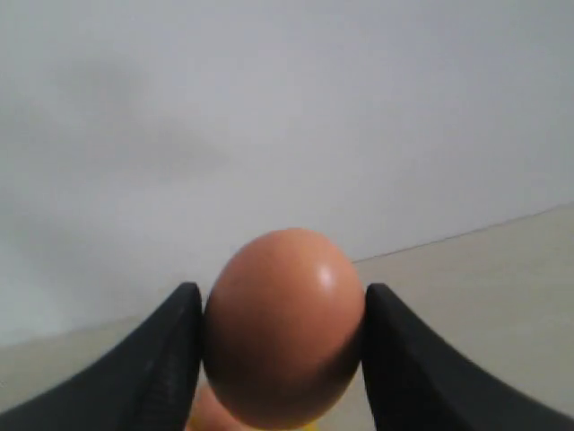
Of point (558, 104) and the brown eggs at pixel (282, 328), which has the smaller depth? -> The brown eggs at pixel (282, 328)
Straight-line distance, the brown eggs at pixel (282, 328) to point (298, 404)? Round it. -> Approximately 2 centimeters
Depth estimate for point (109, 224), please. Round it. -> Approximately 49 centimeters
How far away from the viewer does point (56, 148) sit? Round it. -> Approximately 44 centimeters
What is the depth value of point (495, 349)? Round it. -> Approximately 36 centimeters
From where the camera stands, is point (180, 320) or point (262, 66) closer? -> Point (180, 320)
